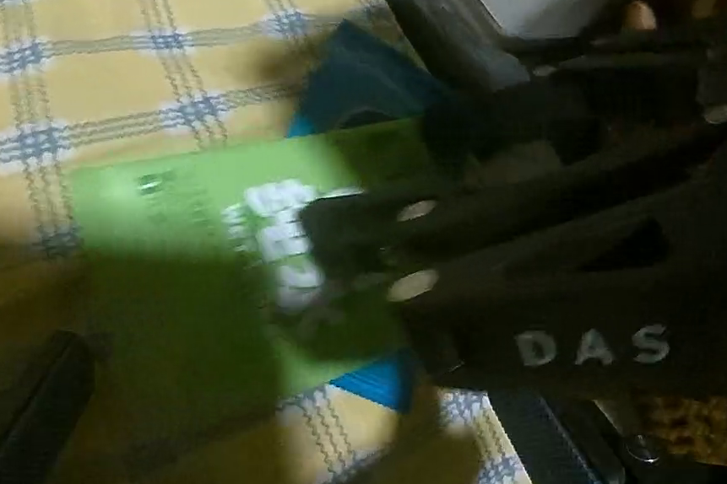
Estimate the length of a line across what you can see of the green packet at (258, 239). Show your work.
Physical span ≈ 7.0 cm
Edge pixels: (244, 144), (283, 397)
Apparent span = √((283 - 244)² + (397 - 144)²) = 256 px
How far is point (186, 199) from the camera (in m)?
0.134
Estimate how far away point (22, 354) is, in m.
0.103
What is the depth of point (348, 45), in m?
0.182
